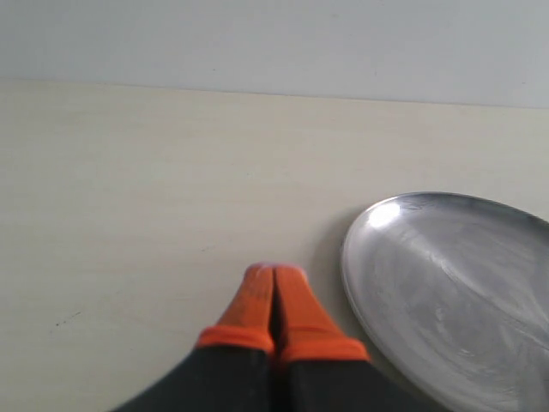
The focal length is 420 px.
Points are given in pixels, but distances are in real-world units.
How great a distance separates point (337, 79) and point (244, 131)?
0.196 meters

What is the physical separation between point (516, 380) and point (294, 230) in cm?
20.7

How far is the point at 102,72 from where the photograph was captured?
627 mm

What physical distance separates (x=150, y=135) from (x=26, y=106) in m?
0.177

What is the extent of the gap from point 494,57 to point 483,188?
272 mm

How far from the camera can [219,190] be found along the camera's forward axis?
447 mm

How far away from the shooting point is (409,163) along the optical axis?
529 mm

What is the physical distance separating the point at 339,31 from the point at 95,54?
0.352 metres

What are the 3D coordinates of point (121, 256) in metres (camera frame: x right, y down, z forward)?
(-0.129, 0.059, 0.360)

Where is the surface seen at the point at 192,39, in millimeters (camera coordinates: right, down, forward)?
(-115, -212, 607)

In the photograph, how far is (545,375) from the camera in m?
0.304

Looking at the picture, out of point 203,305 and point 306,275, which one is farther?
point 306,275

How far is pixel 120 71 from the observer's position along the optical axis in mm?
628

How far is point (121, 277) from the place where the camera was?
34.1cm

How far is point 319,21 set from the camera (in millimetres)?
606

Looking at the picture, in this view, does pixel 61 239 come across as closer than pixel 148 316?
No

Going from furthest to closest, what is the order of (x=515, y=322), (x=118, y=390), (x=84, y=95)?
1. (x=84, y=95)
2. (x=515, y=322)
3. (x=118, y=390)

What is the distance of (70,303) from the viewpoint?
1.040 ft

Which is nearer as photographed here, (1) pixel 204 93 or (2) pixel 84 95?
(2) pixel 84 95

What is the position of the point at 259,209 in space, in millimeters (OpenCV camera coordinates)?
(-14, 23, 427)

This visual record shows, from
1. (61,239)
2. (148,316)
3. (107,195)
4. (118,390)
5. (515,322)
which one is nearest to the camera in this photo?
(118,390)

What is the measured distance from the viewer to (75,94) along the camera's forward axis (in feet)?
1.961

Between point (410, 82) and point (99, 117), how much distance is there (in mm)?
465
